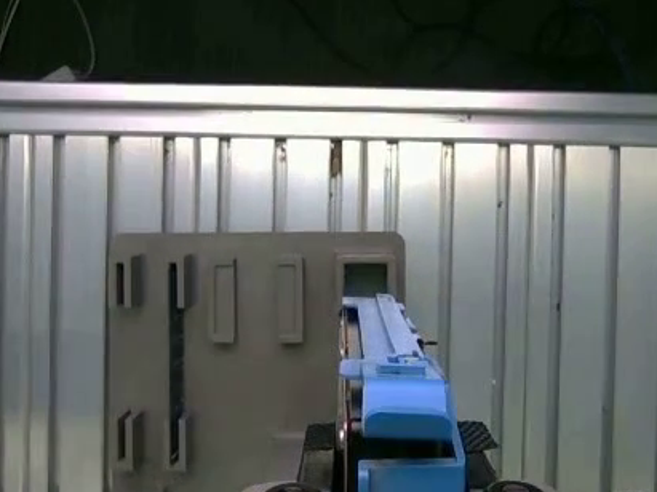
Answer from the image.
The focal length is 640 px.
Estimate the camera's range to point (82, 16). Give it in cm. 128 centimetres
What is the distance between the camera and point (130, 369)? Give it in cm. 46 centimetres
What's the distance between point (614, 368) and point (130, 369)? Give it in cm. 34 centimetres
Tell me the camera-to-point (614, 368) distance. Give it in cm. 45 centimetres
